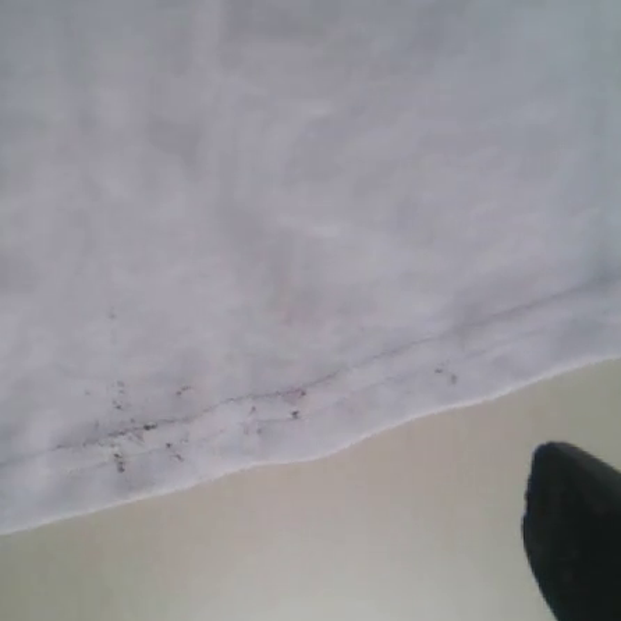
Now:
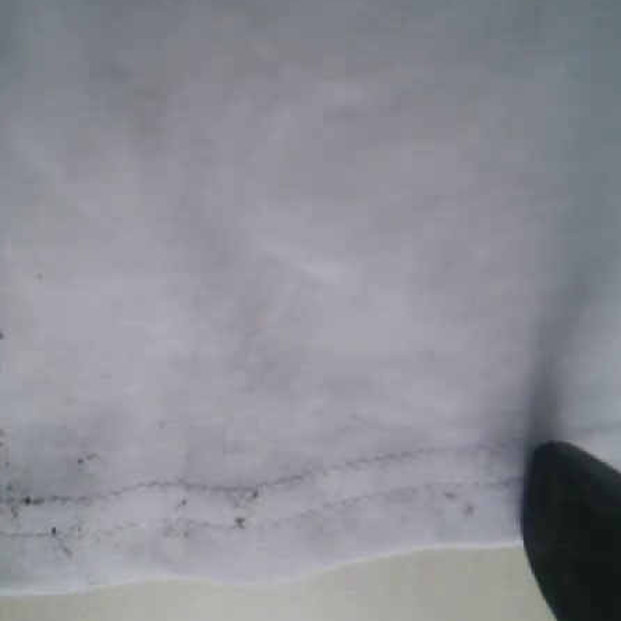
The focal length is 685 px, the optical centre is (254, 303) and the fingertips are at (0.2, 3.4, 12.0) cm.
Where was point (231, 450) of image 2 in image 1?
[281, 366]
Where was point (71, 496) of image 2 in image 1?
[176, 418]
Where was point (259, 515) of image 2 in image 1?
[308, 408]
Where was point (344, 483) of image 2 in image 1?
[363, 375]
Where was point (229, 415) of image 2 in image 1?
[276, 342]
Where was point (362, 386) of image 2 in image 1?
[367, 305]
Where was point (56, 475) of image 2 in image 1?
[163, 406]
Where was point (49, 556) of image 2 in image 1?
[168, 463]
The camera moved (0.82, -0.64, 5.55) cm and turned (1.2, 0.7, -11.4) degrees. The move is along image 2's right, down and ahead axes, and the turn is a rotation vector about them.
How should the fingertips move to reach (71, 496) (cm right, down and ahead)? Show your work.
In image 1: (176, 418)
Lens distortion: small
Corrected for the turn = (176, 418) rotated by (-1.2, -0.7, 11.4) degrees = (145, 414)
Disparity in y = 414 − 496 = -82 px
Pixels from centre = 414 − 303 = 111 px
Depth = (focal length × move down − pixels from centre × move ahead) / disparity = (685 × (-0.64) − 111 × 5.55) / (-82) = (-438.4 − 616.05) / (-82) = -1054.45 / (-82) = 12.9 cm
Right of the camera = (x − centre x) × depth / focal length = (71 − 254) × 12.9 / 685 = -3.4 cm
Down from the camera = (y − centre y) × depth / focal length = (496 − 303) × 12.9 / 685 = 3.6 cm
From the fingertips = (right, down, depth) − fingertips = (-3.4, 3.6, 12.9) − (0.2, 3.4, 12.0) = (-3.6, 0.2, 0.9) cm
Between the fingers? maybe
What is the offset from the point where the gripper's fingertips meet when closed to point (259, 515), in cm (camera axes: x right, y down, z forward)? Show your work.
In image 1: (308, 408)
Lens distortion: small
Corrected for the turn = (308, 408) rotated by (-1.2, -0.7, 11.4) degrees = (277, 430)
Disparity in y = 430 − 515 = -85 px
Pixels from centre = 430 − 303 = 127 px
Depth = (focal length × move down − pixels from centre × move ahead) / disparity = (685 × (-0.64) − 127 × 5.55) / (-85) = (-438.4 − 704.85) / (-85) = -1143.25 / (-85) = 13.4 cm
Right of the camera = (x − centre x) × depth / focal length = (259 − 254) × 13.4 / 685 = 0.1 cm
Down from the camera = (y − centre y) × depth / focal length = (515 − 303) × 13.4 / 685 = 4.1 cm
From the fingertips = (right, down, depth) − fingertips = (0.1, 4.1, 13.4) − (0.2, 3.4, 12.0) = (-0.1, 0.7, 1.4) cm
Between the fingers? maybe
